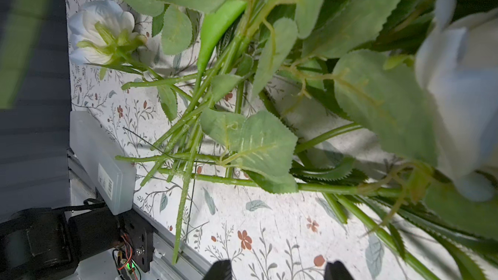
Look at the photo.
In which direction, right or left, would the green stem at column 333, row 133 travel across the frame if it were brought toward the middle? left
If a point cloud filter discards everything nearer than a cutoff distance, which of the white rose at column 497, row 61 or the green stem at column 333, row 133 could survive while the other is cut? the green stem
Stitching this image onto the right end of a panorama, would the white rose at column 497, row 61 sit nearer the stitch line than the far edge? no
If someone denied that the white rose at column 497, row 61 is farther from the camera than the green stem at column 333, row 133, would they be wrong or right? right
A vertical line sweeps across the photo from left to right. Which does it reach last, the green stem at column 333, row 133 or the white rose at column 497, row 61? the white rose
